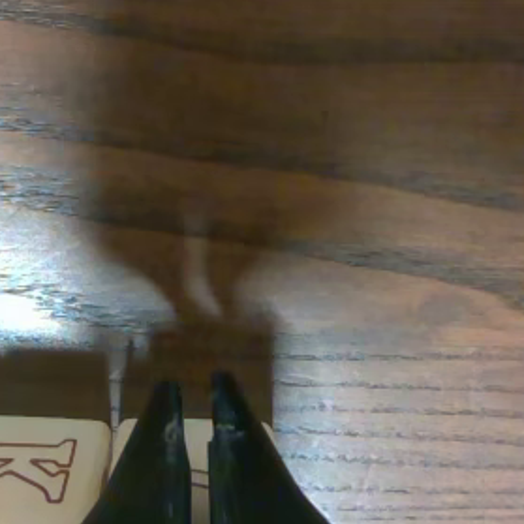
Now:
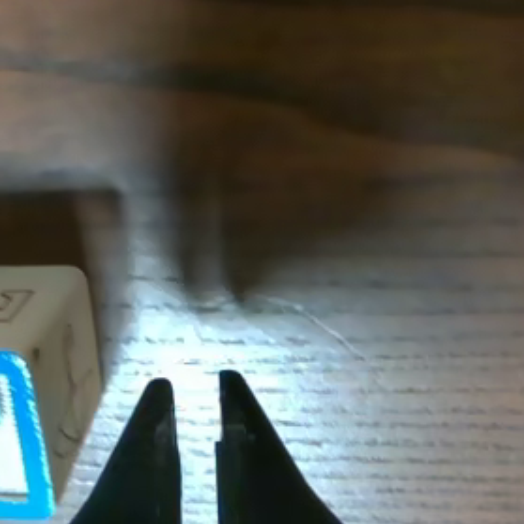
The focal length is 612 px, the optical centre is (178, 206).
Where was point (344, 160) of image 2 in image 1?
[523, 344]
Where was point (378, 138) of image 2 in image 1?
out of view
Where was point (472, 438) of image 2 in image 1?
out of view
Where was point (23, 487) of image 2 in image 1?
out of view
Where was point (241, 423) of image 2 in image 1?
on the gripper
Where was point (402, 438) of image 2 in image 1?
out of view
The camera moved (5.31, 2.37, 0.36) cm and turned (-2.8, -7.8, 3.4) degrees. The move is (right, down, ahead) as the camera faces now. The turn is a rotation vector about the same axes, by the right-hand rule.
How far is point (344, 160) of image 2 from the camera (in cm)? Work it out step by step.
Match in image 1: (523, 344)
Lens distortion: small
Without the rotation = (523, 344) rotated by (2.8, 7.8, -3.4) degrees = (646, 299)
Shift in x = 646 - 344 = 302 px
Pixels from centre = 646 - 178 = 468 px
Depth = (focal length * move right - pixels from centre * move ahead) / shift = (612 * 5.31 - 468 * 0.36) / 302 = (3249.72 - 168.48) / 302 = 3081.24 / 302 = 10.2 cm
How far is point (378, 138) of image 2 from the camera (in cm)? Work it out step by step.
Match in image 1: out of view, so can't triangulate
Depth by eye: about 9.9 cm
